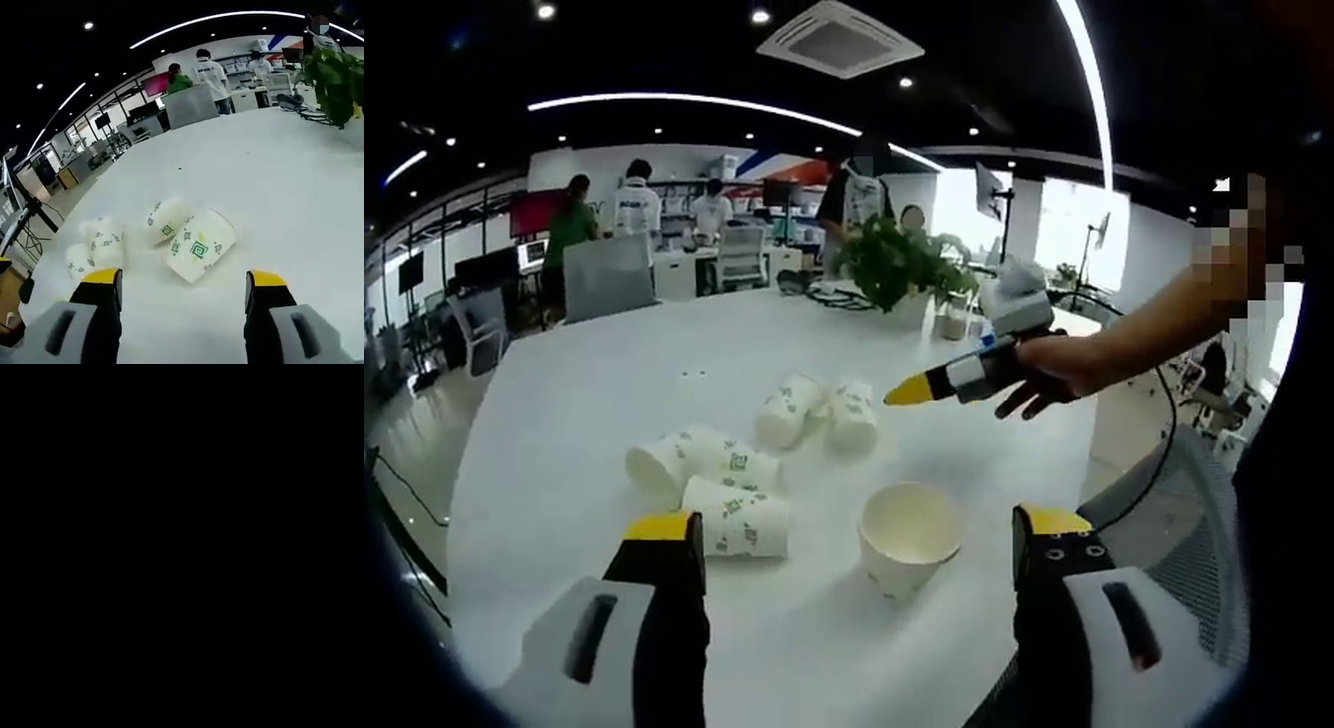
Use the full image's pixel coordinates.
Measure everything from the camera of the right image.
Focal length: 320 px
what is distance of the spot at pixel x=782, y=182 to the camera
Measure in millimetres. 3599 millimetres.
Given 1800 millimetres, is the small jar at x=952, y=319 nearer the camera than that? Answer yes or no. Yes.
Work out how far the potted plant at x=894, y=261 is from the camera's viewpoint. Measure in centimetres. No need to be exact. 74 centimetres.
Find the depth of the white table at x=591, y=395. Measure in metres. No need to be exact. 0.41 metres.
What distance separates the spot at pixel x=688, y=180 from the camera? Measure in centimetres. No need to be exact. 399 centimetres.
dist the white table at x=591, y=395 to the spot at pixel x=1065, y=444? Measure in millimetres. 801 millimetres.
